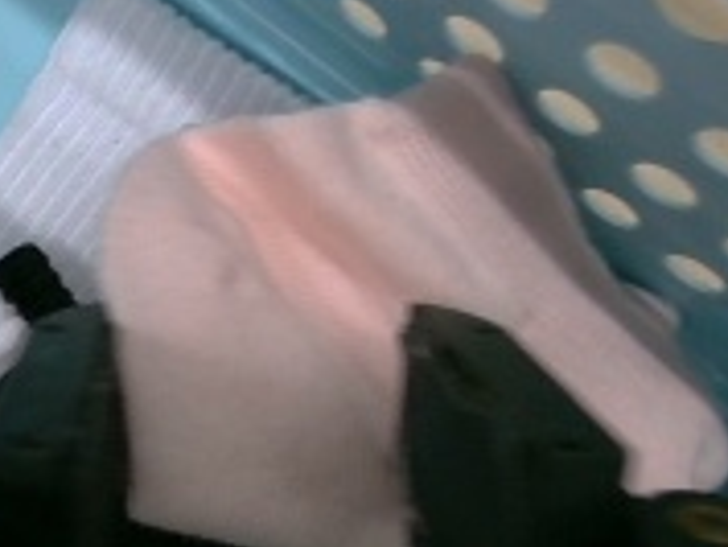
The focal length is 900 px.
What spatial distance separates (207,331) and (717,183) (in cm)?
6.3

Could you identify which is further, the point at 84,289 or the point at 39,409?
the point at 84,289

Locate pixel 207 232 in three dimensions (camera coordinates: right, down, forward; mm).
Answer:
(-18, -5, 101)

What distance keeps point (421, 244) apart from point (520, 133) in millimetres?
22

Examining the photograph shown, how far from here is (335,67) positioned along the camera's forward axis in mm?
149

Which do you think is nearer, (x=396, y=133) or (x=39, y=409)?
(x=39, y=409)

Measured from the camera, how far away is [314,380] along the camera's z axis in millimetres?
100

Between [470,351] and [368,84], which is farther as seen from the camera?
[368,84]

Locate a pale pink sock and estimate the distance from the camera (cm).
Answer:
(281,277), 10.9 cm

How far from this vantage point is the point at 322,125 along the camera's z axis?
0.110 m

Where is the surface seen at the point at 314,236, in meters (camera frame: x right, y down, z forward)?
(-0.006, -0.004, 0.111)

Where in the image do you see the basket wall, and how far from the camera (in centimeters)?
(647, 30), 9.8 centimeters

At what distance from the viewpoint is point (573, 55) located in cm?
11.0

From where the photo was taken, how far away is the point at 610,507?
74 mm

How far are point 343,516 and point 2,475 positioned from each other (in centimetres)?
3.9

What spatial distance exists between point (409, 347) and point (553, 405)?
19 mm

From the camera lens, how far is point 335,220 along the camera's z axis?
0.363 ft

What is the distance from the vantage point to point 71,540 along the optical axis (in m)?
0.067

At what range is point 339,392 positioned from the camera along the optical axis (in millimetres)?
96
